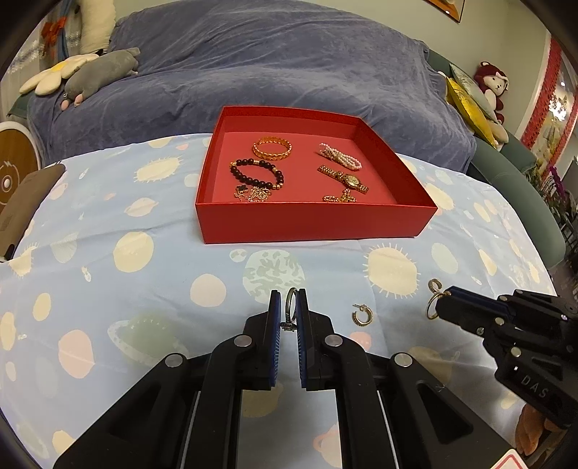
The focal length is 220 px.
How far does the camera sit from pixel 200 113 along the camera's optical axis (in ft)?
2.020

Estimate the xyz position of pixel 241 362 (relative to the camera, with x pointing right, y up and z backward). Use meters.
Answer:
(-0.018, -0.044, -0.073)

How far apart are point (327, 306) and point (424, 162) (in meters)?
0.408

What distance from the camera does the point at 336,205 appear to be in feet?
0.589

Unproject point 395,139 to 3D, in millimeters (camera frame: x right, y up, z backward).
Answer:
(425, 416, -765)

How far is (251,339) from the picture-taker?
0.262 ft

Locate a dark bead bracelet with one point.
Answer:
(256,173)

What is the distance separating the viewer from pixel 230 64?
751 millimetres

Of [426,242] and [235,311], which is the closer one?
[235,311]

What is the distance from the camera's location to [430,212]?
20.7 centimetres

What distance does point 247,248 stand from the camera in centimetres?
19.6

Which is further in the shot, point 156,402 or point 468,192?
point 468,192

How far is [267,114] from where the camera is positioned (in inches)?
12.70

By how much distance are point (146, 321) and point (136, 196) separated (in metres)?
0.157

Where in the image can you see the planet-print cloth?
(137,259)

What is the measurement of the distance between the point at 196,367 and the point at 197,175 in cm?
23.9

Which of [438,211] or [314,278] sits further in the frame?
[438,211]

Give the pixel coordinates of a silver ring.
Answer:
(290, 306)

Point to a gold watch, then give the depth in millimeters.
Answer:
(345,178), 277 millimeters

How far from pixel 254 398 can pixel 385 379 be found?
10.0 centimetres

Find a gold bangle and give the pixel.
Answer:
[271, 148]

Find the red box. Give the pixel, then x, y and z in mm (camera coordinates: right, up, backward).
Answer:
[310,225], at (18, 15, -196)

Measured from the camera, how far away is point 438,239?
25.3 cm
